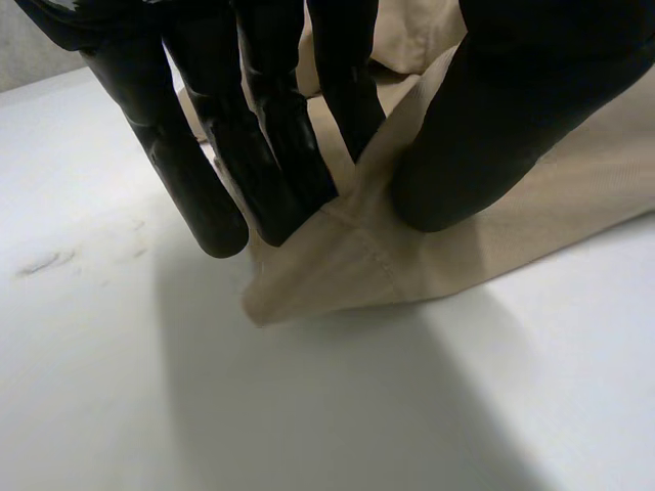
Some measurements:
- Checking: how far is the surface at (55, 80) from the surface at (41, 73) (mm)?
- 38 mm.
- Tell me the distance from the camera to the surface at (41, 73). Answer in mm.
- 610 mm.
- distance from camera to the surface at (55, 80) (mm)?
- 596 mm.
